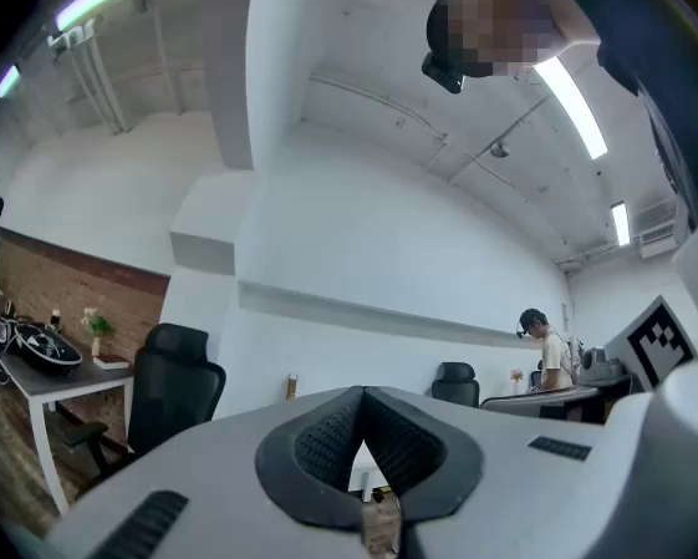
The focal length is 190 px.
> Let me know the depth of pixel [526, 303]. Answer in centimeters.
~194.1 cm.
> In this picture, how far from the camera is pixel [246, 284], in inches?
~42.9 in.
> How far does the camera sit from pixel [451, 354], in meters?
~1.476 m.
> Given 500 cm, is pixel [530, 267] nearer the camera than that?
Yes.
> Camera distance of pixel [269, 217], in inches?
~46.1 in.
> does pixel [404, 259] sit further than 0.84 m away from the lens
Yes.
